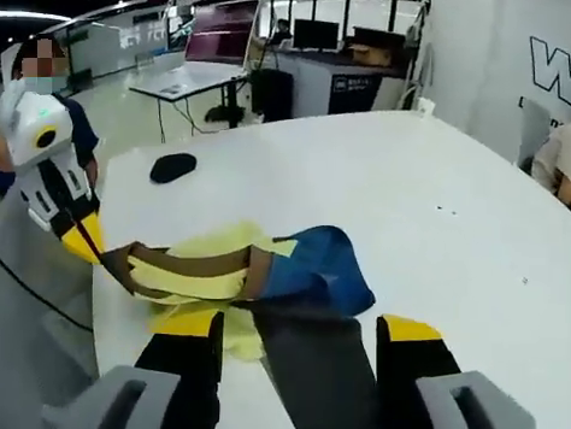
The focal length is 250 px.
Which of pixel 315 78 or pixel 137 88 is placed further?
pixel 315 78

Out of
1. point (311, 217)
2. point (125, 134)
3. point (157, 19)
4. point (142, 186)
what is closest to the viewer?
point (311, 217)

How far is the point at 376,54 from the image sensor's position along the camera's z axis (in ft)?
6.493

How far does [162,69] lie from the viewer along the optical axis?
143.38 inches

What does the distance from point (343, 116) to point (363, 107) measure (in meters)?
1.767

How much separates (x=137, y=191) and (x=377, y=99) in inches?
95.89

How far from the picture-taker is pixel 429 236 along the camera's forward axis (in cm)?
37.3

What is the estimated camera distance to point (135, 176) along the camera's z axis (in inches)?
18.77

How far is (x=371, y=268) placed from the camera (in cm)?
32.6

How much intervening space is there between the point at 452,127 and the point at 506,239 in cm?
67.5

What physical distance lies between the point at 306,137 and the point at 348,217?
1.002ft

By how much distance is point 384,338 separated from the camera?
8.4 centimetres

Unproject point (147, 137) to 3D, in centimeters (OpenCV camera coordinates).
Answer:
(-157.3, -85.0, 251.0)

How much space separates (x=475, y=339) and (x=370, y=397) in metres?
0.162

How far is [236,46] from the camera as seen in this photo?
0.625 m

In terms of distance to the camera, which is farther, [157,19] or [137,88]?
[157,19]

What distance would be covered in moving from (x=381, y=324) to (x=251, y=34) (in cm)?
75.5

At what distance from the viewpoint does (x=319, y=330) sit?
0.252 meters

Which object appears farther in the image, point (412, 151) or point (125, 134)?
point (125, 134)

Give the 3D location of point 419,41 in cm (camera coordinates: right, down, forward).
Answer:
(127.6, -163.0, 176.9)

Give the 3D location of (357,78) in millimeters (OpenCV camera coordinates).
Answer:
(656, -1238, 2045)

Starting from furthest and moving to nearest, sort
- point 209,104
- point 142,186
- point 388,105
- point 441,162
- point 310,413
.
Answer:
point 209,104, point 388,105, point 441,162, point 142,186, point 310,413

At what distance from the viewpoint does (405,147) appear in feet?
2.052
